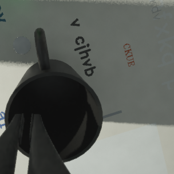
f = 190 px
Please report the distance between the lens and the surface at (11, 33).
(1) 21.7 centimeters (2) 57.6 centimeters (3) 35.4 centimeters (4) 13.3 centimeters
(1)

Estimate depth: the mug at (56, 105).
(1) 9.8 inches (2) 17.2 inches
(1)

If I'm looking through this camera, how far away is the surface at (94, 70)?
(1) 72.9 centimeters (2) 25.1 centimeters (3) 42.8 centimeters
(2)

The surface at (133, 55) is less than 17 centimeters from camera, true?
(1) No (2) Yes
(1)

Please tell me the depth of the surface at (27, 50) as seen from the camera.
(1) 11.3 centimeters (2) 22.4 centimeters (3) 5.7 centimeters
(2)

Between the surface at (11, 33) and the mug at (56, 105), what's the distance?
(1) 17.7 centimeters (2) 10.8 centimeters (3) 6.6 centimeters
(2)

